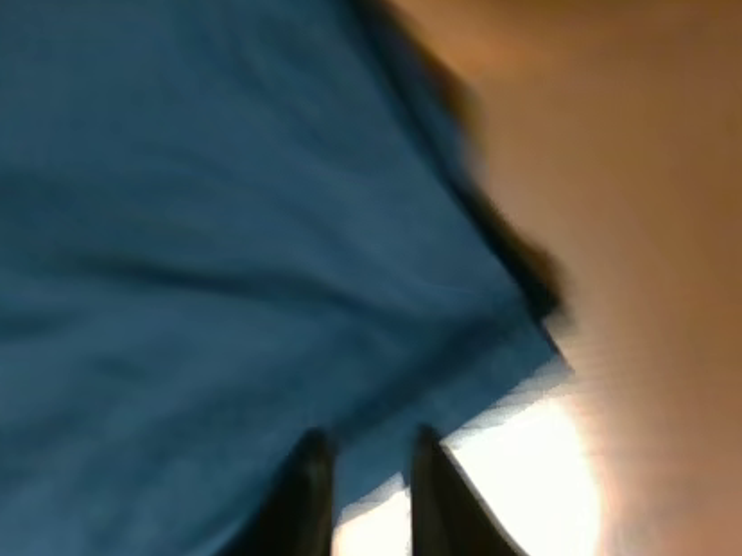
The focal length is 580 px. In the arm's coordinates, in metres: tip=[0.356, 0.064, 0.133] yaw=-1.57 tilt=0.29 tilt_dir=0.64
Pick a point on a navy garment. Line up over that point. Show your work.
Navy garment: at (156, 262)
Spot straight below the gripper: (434, 278)
Error right in the picture ~ -0.120 m
Error up in the picture ~ 0.001 m
Picture right, in the arm's axes = (cos(yaw), sin(yaw)) = (cos(-1.57), sin(-1.57)) = (0.001, -1.000)
Picture up, in the arm's axes = (-sin(yaw), cos(yaw)) = (1.000, 0.001)
Move = error right * picture right + error up * picture up = -0.120 * (0.001, -1.000) + 0.001 * (1.000, 0.001) = (0.001, 0.120) m
Goal = tip + move = (0.356, 0.064) + (0.001, 0.120) = (0.357, 0.184) m
Distance to move = sqrt(0.001**2 + 0.120**2) = 0.120 m
Lined up already (within 0.02 m)? 0.120 >= 0.02, so no
